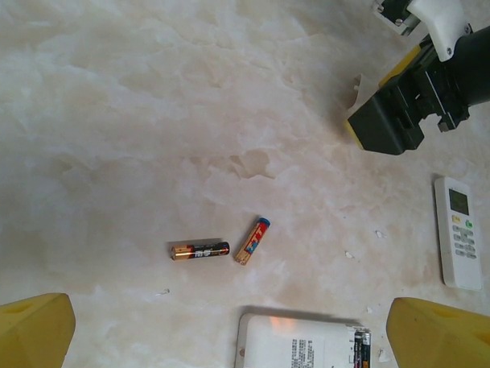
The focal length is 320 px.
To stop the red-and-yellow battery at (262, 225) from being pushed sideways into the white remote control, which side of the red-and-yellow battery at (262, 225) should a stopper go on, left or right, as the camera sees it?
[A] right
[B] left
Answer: [A]
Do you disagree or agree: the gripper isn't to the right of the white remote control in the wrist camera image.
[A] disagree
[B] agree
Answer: [B]
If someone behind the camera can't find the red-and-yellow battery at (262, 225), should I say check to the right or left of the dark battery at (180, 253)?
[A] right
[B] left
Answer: [A]
